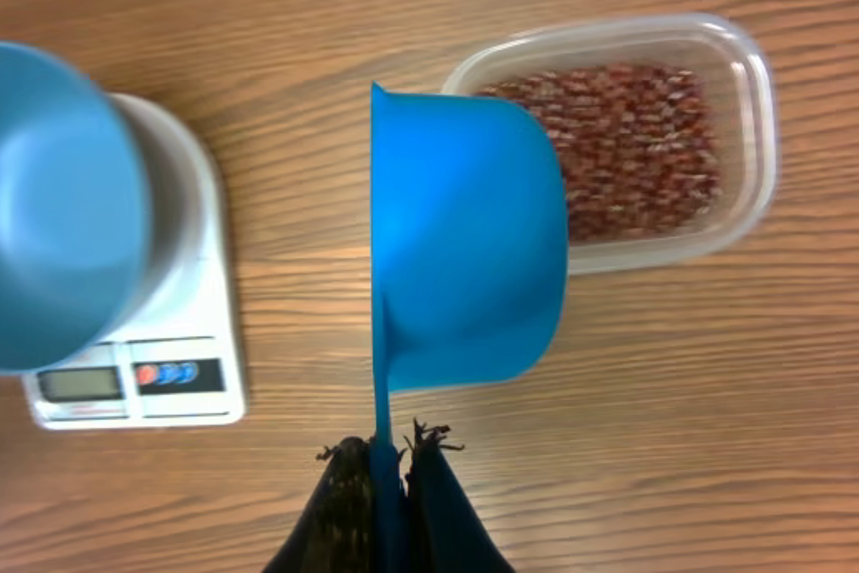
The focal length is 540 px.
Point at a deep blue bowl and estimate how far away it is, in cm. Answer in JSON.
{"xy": [15, 190], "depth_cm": 33.4}
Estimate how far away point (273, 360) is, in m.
0.366
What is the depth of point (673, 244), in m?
0.261
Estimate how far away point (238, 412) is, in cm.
35.7
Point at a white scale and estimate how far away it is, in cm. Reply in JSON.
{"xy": [155, 378], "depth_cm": 35.9}
